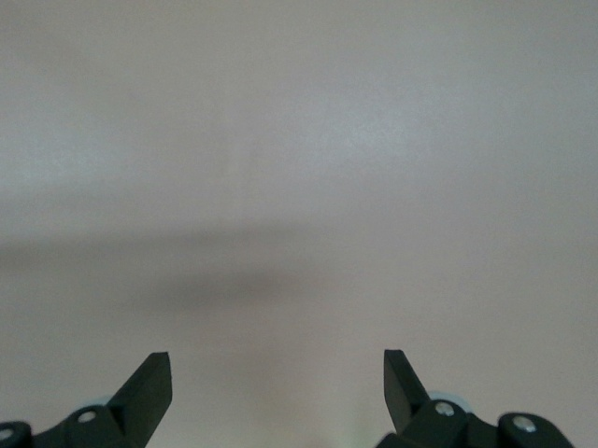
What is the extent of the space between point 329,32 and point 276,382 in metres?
0.60

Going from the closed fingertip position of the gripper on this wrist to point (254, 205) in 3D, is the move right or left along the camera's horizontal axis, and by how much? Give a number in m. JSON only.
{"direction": "left", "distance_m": 0.068}

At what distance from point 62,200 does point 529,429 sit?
715 millimetres

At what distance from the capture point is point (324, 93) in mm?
578

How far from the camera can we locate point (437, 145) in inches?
22.98

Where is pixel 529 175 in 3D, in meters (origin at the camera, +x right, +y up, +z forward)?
(0.373, 0.083, 0.586)

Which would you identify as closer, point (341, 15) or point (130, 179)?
point (341, 15)

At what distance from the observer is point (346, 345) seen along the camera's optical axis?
64.3 centimetres

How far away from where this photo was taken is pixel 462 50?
56.0 cm

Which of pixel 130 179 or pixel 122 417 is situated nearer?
pixel 122 417

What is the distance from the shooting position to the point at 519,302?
62.0 cm

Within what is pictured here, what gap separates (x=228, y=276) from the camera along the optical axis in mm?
630

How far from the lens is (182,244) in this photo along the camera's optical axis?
624 mm

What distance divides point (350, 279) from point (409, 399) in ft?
1.68

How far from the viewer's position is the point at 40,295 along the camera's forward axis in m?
0.65

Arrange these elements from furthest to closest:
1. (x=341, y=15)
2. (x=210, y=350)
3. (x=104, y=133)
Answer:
(x=210, y=350) → (x=104, y=133) → (x=341, y=15)

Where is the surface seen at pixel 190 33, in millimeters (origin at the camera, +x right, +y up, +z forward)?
(-177, 306, 571)

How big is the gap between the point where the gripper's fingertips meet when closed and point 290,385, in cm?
54.7

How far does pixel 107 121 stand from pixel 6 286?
356 millimetres

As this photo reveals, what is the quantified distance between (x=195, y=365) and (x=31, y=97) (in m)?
0.54

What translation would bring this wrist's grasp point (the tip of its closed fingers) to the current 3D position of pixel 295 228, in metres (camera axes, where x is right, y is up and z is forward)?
(0.001, 0.055, 0.449)

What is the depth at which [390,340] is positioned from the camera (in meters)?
0.64

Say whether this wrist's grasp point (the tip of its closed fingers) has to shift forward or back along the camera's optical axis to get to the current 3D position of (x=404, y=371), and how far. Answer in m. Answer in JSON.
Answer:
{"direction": "back", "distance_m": 0.036}

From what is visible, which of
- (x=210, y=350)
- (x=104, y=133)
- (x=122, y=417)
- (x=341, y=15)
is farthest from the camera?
(x=210, y=350)

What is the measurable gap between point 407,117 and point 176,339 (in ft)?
1.82

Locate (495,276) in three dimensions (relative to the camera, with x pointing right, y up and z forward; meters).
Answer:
(0.332, -0.088, 0.614)

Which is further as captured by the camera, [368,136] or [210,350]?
[210,350]
